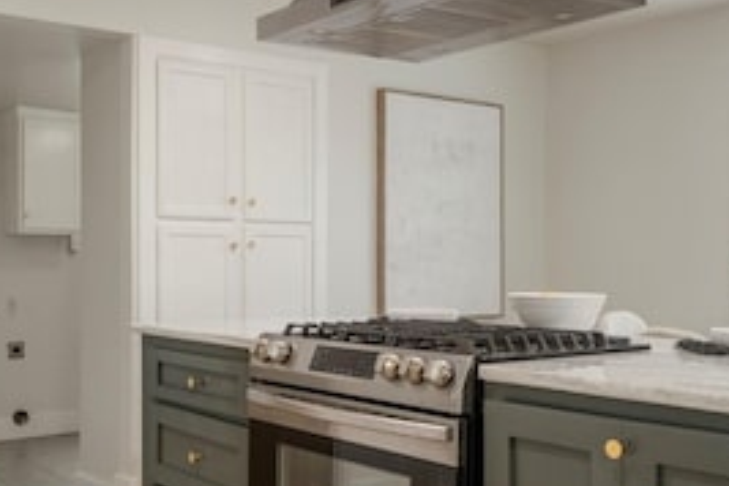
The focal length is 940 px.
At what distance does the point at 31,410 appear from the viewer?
6.32 meters

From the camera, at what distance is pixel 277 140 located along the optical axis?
4.57 meters

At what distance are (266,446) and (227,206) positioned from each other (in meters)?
2.06

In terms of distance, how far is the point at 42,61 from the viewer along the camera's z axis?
498 cm

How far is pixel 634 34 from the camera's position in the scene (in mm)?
5556

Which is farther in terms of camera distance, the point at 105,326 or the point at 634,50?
the point at 634,50

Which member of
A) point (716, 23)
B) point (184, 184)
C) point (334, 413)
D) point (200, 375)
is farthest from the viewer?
point (716, 23)

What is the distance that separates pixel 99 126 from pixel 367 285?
1623 millimetres

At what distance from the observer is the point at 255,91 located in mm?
4510

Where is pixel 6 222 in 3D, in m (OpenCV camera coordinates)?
(-2.47, -0.14, 6.28)

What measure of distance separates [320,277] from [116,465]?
1357mm

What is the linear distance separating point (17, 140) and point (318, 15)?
13.8 ft

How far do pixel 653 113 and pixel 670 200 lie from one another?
0.50 meters

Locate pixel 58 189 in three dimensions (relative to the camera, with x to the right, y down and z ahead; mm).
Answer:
(-2120, -366, 6342)

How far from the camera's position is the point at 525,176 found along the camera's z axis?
19.4 ft

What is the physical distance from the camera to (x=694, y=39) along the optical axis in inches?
207

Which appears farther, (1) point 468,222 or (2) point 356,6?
(1) point 468,222

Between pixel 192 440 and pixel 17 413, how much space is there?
3830 mm

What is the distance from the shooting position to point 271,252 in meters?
4.54

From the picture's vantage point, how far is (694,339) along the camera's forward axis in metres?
2.45

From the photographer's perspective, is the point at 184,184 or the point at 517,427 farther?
the point at 184,184

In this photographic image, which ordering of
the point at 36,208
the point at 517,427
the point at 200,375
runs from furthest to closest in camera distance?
the point at 36,208
the point at 200,375
the point at 517,427

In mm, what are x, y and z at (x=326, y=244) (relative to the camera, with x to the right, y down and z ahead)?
(-206, 11, 4781)
